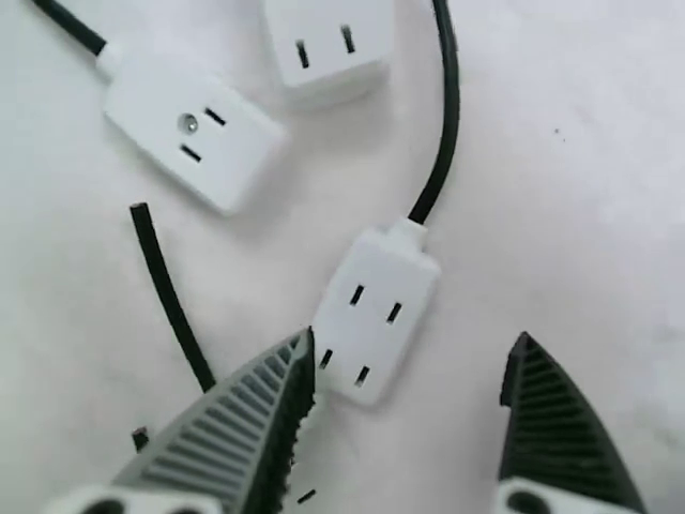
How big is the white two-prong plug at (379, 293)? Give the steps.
Physical span ≈ 6.4 cm
Edges: (333, 390), (413, 223)
Apparent span = √((413 - 333)² + (390 - 223)²) = 185 px
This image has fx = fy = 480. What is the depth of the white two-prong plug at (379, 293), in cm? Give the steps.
Distance from the camera = focal length · physical span / apparent span = 480 · 6.4 / 185 = 16.6 cm
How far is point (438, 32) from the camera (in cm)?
14.3
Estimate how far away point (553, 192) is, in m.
0.149
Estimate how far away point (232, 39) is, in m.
0.149
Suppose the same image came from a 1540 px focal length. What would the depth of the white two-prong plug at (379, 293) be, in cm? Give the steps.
Distance from the camera = focal length · physical span / apparent span = 1540 · 6.4 / 185 = 53.3 cm
